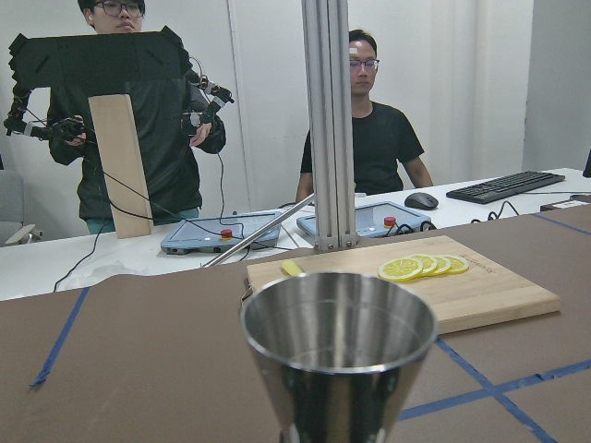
**Can you tell how far the point at (282, 65) is from the camera? Answer in meters. Roughly is fine. Reply in plain English.**
From the look of it, the point at (282, 65) is 2.5 meters from the camera.

**What distance is the point at (500, 90) from the camera at? Answer in meters. Roughly is fine. Reply in plain English.**
Seen from the camera, the point at (500, 90) lies at a depth of 2.4 meters.

**The point at (436, 52): how much farther than the point at (115, 294)? Answer in meters. Roughly is fine. Reply in plain English.**
The extra depth of the point at (436, 52) over the point at (115, 294) is 2.1 meters.

**From where this photo was taken, how far away is the point at (241, 166)? Answer in meters. Roughly is fine. Reply in plain English.**
The distance from the camera to the point at (241, 166) is 2.6 meters.

**How much distance separates the camera from the point at (388, 259)? Answer in meters. Roughly is fine. Reply in plain English.**
The z-distance from the camera to the point at (388, 259) is 0.6 meters.

**Estimate how far from the lens the point at (188, 398) is. Answer in meters. Roughly is fine. Reply in plain English.**
The point at (188, 398) lies at roughly 0.4 meters from the camera.

**How far would I have to move to get from the point at (188, 398) to the point at (241, 166) in a straight line? Answer in meters. Roughly is fine. Reply in plain English.**
The segment joining the point at (188, 398) and the point at (241, 166) has a length of 2.3 meters.

